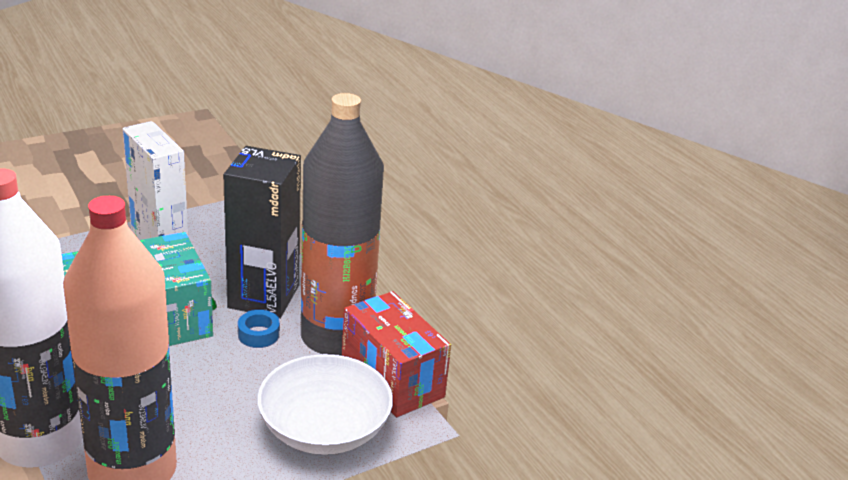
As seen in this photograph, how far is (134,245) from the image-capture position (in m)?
0.95

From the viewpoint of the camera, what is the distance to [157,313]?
3.195ft

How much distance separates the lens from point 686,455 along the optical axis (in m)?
2.52

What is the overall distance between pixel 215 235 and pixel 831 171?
273.6cm

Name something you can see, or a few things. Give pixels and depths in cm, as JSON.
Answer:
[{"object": "bowl", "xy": [324, 403], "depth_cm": 119.3}]

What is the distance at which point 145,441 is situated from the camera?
3.385 feet

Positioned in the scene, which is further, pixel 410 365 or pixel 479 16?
pixel 479 16

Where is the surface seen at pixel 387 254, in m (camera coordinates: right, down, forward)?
(-0.105, 0.042, 3.128)

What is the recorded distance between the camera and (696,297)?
3063 millimetres

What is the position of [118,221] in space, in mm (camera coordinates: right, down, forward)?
(-262, -16, 928)

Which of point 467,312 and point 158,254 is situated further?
point 467,312

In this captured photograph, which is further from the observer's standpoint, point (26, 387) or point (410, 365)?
point (410, 365)

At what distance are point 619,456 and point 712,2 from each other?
1793 millimetres

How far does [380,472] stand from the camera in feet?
7.88

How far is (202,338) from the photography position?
4.187ft

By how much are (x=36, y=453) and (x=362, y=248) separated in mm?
396

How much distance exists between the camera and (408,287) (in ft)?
9.84

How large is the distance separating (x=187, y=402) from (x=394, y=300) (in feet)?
0.84
